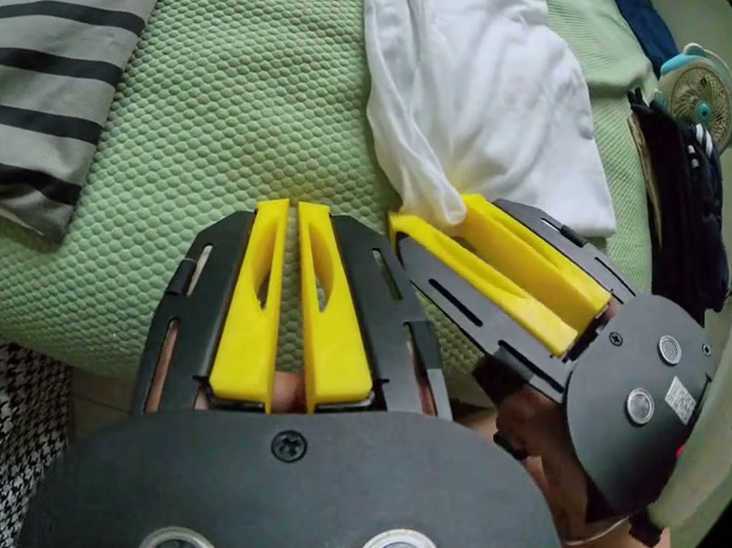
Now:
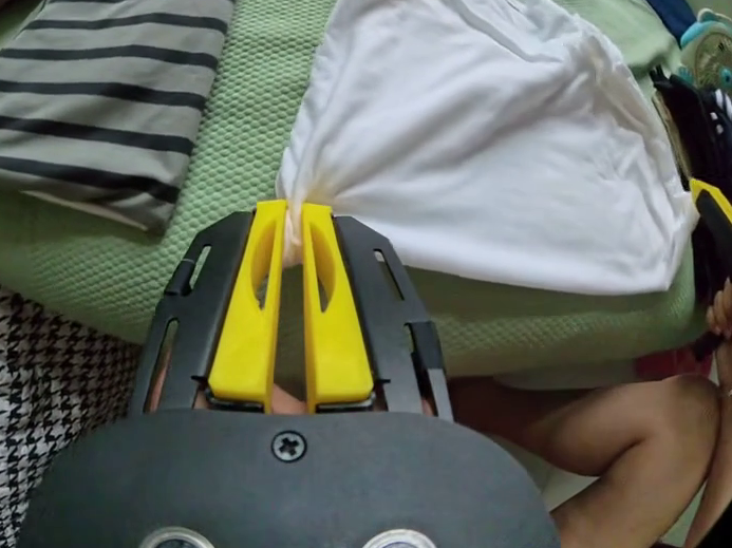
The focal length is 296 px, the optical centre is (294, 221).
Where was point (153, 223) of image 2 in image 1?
[49, 228]
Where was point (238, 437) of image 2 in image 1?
on the gripper
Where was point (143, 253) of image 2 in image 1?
[40, 263]
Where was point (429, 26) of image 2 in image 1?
[409, 8]
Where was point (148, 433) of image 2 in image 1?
on the gripper
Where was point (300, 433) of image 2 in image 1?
on the gripper
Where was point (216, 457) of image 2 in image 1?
on the gripper
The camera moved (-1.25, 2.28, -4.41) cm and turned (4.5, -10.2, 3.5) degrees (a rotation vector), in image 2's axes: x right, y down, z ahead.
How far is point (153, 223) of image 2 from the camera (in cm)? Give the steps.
In image 1: (49, 228)
Lens distortion: too large to triangulate
Depth by eye ≈ 20.5 cm
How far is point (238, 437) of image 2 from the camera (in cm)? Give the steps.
In image 1: it moves with the camera, so can't triangulate
Depth by eye ≈ 4.8 cm
